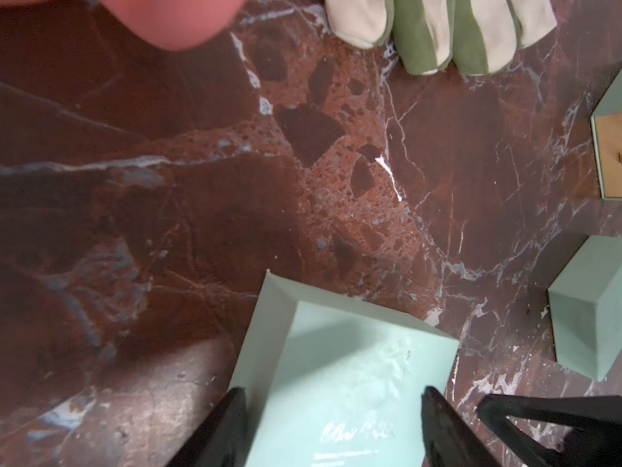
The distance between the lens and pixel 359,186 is 0.14 metres.
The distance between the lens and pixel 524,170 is 0.20 metres.
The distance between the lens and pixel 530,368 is 0.25 metres.
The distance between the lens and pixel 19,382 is 0.09 metres.
